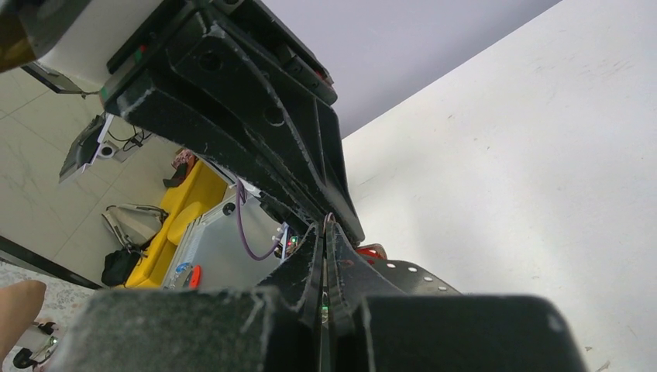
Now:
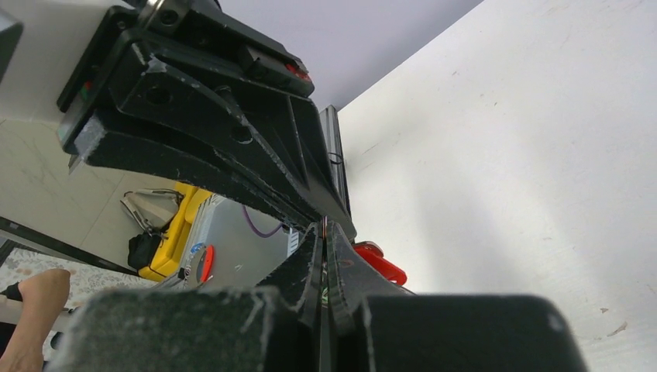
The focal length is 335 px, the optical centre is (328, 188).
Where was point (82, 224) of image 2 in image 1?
[58, 235]
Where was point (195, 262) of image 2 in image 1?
[180, 282]
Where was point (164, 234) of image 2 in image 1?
[144, 252]
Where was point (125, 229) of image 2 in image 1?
[102, 244]
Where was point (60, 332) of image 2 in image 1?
[26, 348]
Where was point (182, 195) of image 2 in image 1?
[167, 213]
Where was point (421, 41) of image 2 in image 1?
[419, 84]
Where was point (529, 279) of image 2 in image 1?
hidden
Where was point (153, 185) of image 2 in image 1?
[137, 201]
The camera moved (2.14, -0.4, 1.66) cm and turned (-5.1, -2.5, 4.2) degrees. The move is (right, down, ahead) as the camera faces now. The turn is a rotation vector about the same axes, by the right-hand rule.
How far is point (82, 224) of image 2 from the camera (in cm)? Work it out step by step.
Same point in image 1: (58, 235)
Lens distortion: small
With the camera's turn undone = (58, 235) rotated by (5.1, 2.5, -4.2) degrees = (87, 222)
Parallax in x = 87 - 82 = 5 px, too small to triangulate
Depth by eye ≈ 236.8 cm
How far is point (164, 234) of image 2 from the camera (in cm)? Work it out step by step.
Same point in image 1: (144, 252)
Lens distortion: small
With the camera's turn undone = (144, 252) rotated by (5.1, 2.5, -4.2) degrees = (169, 233)
Parallax in x = 169 - 164 = 5 px, too small to triangulate
Depth by eye ≈ 255.2 cm
